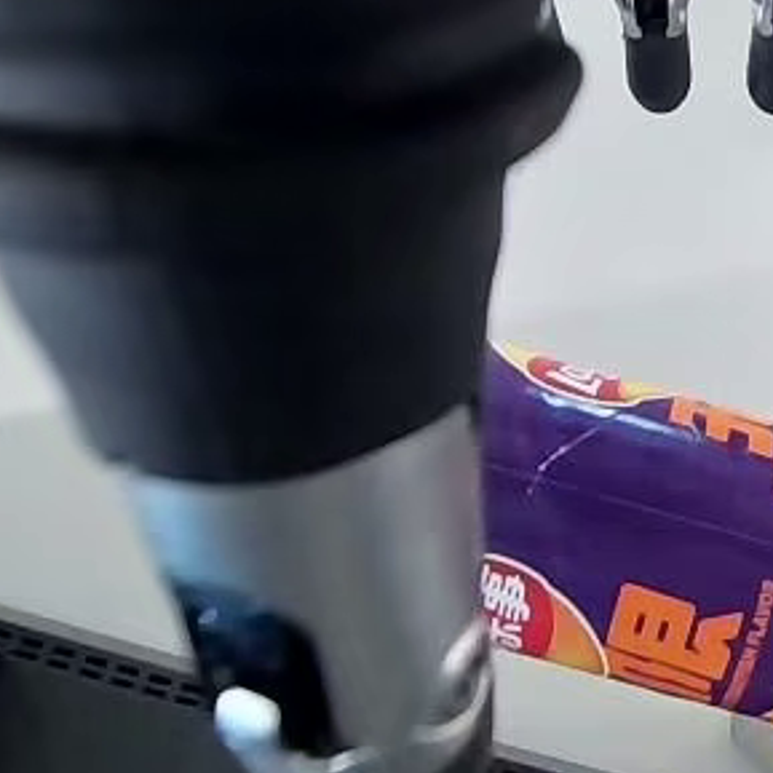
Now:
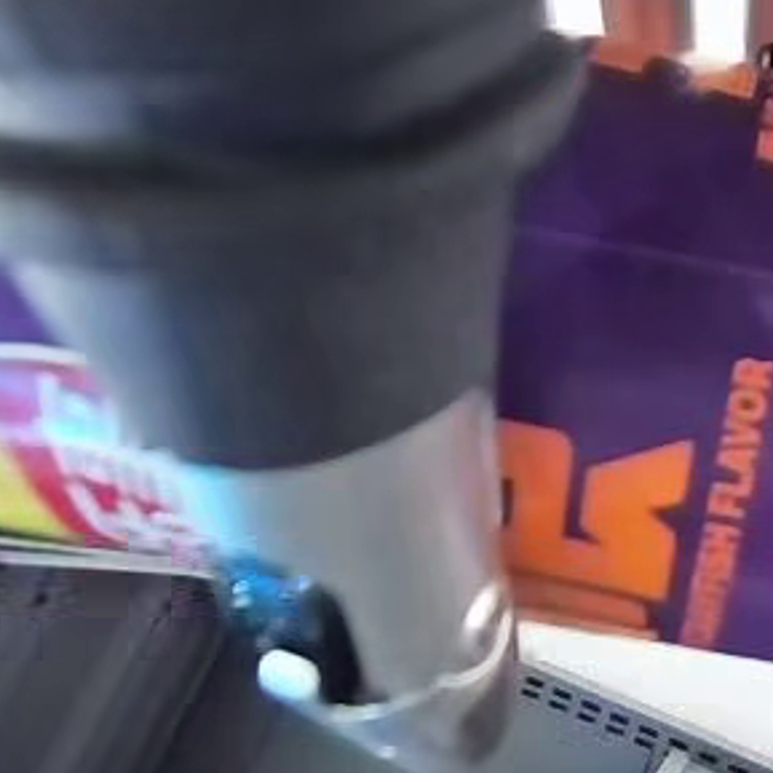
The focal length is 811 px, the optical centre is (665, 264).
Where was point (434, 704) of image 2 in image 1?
on the gripper
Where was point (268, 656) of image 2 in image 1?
on the gripper
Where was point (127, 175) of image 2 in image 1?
on the gripper
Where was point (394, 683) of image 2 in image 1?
on the gripper
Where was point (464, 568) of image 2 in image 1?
on the gripper
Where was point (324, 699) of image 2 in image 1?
on the gripper
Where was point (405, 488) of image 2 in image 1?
on the gripper
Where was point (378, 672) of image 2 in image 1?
on the gripper
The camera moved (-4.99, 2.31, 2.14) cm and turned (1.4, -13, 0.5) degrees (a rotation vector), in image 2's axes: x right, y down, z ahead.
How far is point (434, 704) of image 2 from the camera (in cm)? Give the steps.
Match in image 1: it moves with the camera, so can't triangulate
Depth ≈ 7.9 cm
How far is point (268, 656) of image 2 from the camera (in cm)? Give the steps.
Match in image 1: it moves with the camera, so can't triangulate
Depth ≈ 7.3 cm
